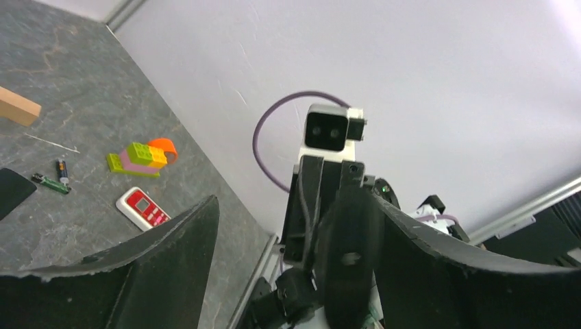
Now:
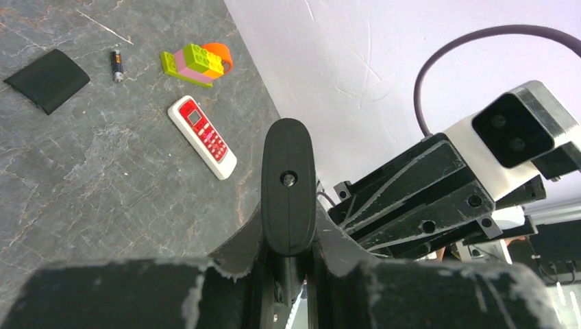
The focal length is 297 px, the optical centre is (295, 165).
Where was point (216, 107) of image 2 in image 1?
[165, 193]
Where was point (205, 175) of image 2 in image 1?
hidden
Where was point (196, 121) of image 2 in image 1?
[144, 208]
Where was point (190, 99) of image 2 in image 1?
[137, 190]
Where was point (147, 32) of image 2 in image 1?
[93, 140]
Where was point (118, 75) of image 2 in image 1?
[62, 179]
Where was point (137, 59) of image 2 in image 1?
[83, 164]
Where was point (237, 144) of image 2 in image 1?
hidden
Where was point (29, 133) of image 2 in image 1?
out of view
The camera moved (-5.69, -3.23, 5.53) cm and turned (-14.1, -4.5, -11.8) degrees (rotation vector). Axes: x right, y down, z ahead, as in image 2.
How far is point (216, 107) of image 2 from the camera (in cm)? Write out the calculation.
Same point in image 1: (165, 193)
Lens distortion: small
Without the rotation = (165, 193) rotated by (14.1, 4.5, 11.8) degrees = (194, 96)
Shift in x = 194 - 216 = -22 px
Pixels from centre = 194 - 295 = -101 px
Depth = (focal length * move right - pixels from centre * move ahead) / shift = (297 * (-5.69) - (-101) * 5.53) / (-22) = (-1689.93 - (-558.53)) / (-22) = -1131.4 / (-22) = 51.4 cm
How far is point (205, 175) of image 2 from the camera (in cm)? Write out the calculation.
Same point in image 1: hidden, so can't triangulate
Depth by eye ≈ 44.1 cm
